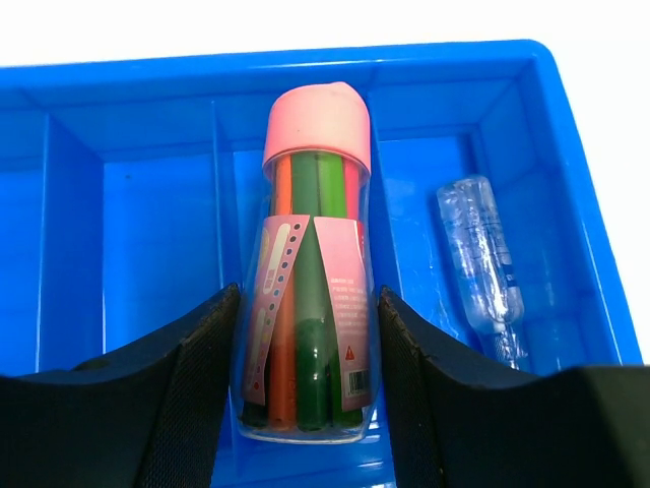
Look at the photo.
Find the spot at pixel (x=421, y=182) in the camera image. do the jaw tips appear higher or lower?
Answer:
The jaw tips are lower in the camera image.
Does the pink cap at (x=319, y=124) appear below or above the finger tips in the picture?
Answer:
The pink cap at (x=319, y=124) appears above the finger tips in the picture.
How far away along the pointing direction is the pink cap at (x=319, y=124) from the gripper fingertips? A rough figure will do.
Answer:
Looks like 4 cm.
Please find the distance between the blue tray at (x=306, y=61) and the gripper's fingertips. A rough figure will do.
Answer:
11 cm, roughly.
